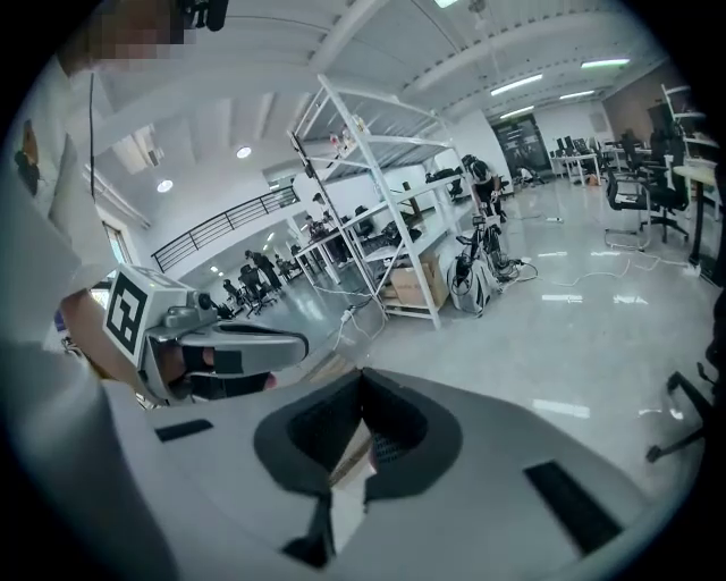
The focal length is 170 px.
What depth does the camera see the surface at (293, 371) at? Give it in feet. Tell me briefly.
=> About 3.9 feet.
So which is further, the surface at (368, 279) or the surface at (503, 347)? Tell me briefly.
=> The surface at (368, 279), I'd say.
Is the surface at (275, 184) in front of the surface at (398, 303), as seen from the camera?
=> no
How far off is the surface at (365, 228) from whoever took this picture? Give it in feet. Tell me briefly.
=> The depth is 16.4 feet.
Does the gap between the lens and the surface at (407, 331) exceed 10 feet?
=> no
